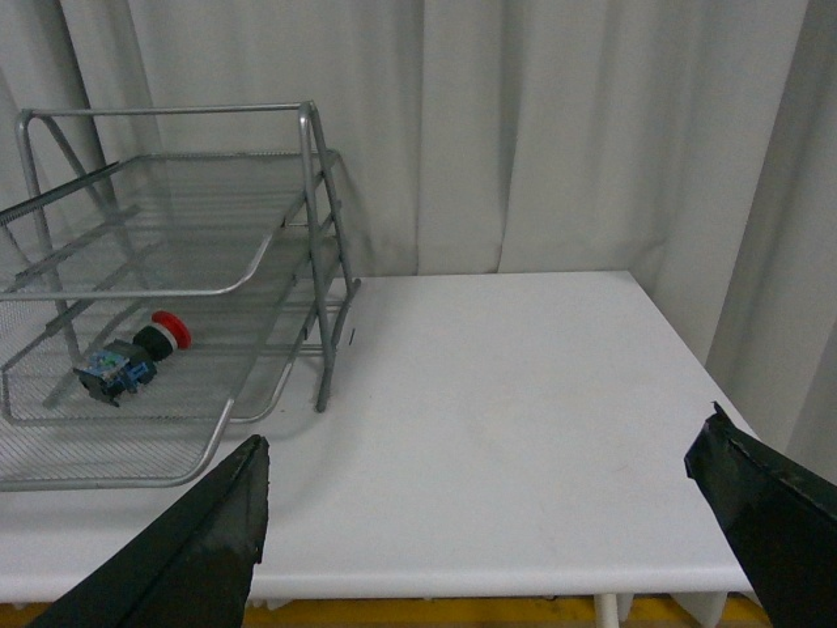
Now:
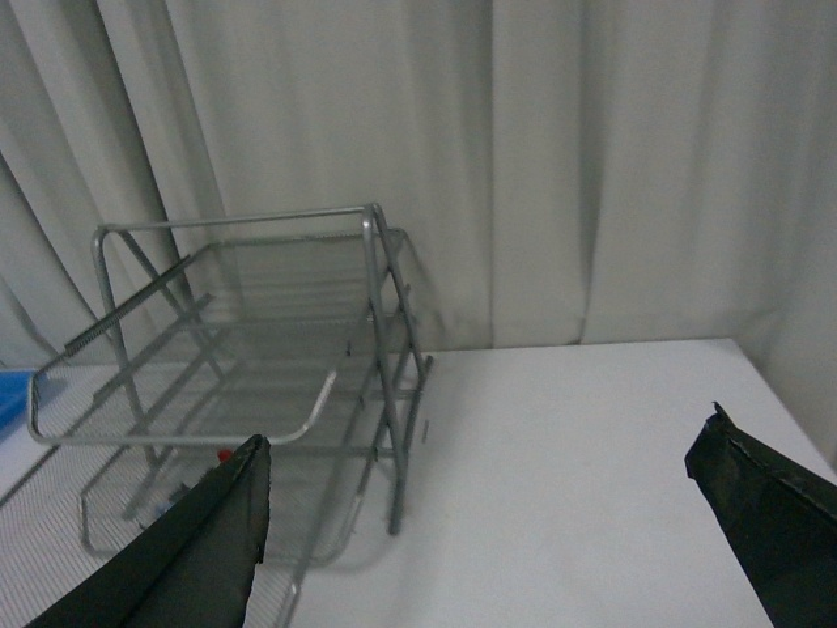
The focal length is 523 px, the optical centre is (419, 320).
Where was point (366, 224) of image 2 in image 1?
[303, 120]
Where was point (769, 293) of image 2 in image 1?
[658, 227]
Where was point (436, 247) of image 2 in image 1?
[366, 168]
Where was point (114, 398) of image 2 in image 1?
[38, 279]
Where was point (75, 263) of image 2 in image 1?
out of view
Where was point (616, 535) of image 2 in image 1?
[521, 409]
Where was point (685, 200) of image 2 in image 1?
[591, 134]
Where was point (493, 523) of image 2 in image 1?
[413, 403]
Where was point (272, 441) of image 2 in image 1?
[209, 289]
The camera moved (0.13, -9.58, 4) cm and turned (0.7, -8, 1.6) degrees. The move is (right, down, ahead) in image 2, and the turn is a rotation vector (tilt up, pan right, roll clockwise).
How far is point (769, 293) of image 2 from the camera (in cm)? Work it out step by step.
Same point in image 1: (658, 227)
Lens distortion: small
Without the rotation = (658, 227) rotated by (-0.7, 8, -1.6) degrees = (749, 218)
Parallax in y = 218 - 293 = -75 px
Pixels from centre = 218 - 320 = -102 px
Depth = (focal length × move down - pixels from centre × move ahead) / parallax = (523 × (-9.58) - (-102) × 4) / (-75) = (-5010.34 - (-408)) / (-75) = -4602.34 / (-75) = 61.4 cm
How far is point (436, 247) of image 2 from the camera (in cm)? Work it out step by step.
Same point in image 1: (366, 168)
Lens distortion: small
Without the rotation = (366, 168) rotated by (-0.7, 8, -1.6) degrees = (435, 176)
Parallax in y = 176 - 247 = -71 px
Pixels from centre = 176 - 320 = -144 px
Depth = (focal length × move down - pixels from centre × move ahead) / parallax = (523 × (-9.58) - (-144) × 4) / (-71) = (-5010.34 - (-576)) / (-71) = -4434.34 / (-71) = 62.5 cm
